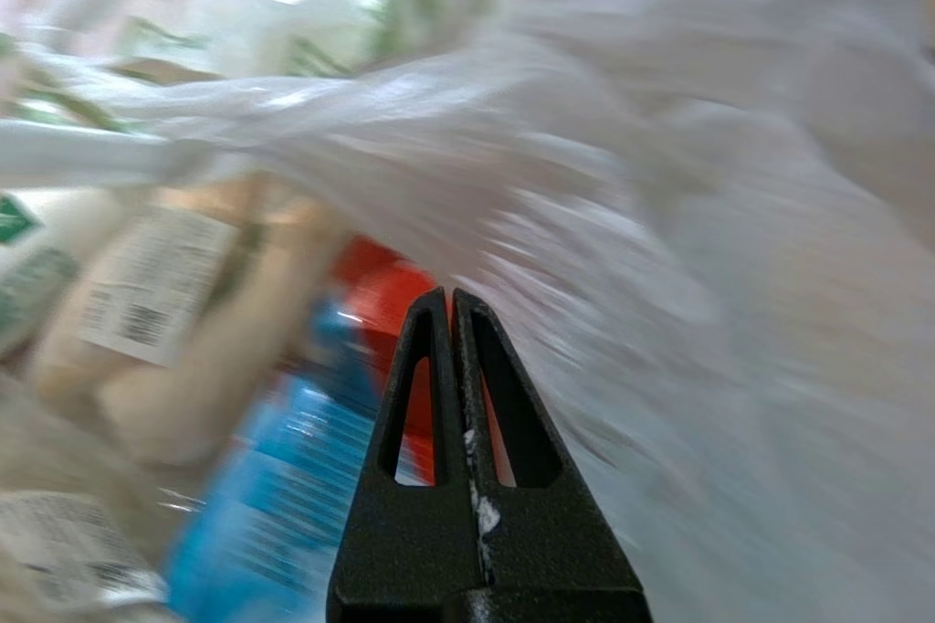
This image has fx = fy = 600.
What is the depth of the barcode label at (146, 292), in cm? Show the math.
True size ≈ 6.1 cm
Edge pixels: (120, 352), (183, 211)
Size in the image = √((183 − 120)² + (352 − 211)²) = 154 px
Depth = focal length × true size ÷ size in the image = 600 × 6.1 ÷ 154 = 23.8 cm
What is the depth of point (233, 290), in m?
0.226
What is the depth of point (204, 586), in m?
0.147
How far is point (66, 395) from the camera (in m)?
0.219
